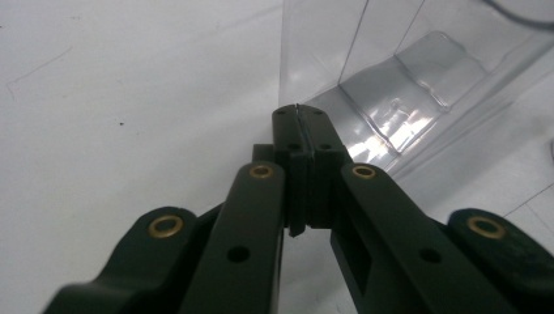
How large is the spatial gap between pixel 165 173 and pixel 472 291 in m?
0.12

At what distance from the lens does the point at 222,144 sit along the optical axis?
13.8cm

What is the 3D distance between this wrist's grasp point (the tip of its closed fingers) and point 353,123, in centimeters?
5.3

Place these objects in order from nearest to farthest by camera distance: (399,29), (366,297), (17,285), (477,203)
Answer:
(366,297)
(17,285)
(477,203)
(399,29)

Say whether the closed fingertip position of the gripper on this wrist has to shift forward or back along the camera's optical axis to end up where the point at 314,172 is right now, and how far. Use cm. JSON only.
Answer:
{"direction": "back", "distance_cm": 2.0}

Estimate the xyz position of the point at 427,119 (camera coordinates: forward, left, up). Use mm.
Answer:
(148, -79, 20)

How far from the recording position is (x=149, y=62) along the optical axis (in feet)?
0.52

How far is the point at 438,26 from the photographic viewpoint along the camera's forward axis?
178 millimetres

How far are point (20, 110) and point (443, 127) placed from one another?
21.6cm

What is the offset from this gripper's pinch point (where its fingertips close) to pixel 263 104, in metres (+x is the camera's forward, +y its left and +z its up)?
(0.041, 0.012, 0.023)

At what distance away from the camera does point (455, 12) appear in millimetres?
183

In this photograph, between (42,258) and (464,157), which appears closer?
(42,258)

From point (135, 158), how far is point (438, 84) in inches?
6.48

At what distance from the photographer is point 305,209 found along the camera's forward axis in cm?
9.0

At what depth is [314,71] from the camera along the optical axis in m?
0.16

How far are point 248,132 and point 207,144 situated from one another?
2.1 cm

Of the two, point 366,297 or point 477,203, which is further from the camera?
point 477,203

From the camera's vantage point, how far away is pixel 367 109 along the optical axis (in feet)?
0.49

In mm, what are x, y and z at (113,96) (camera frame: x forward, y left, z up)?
(147, 86, 32)

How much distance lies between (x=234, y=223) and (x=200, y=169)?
76 mm

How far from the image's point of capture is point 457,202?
5.12 inches

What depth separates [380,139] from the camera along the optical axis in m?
0.14

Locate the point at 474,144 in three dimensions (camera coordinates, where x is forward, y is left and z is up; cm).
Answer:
(14.3, -10.0, 0.6)

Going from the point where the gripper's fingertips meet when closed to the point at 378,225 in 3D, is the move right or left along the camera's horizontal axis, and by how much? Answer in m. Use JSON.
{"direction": "right", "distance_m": 0.017}

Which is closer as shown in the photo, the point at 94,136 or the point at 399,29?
the point at 94,136

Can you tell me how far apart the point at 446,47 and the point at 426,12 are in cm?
3.0

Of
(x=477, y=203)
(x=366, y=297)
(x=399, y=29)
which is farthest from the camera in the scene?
(x=399, y=29)
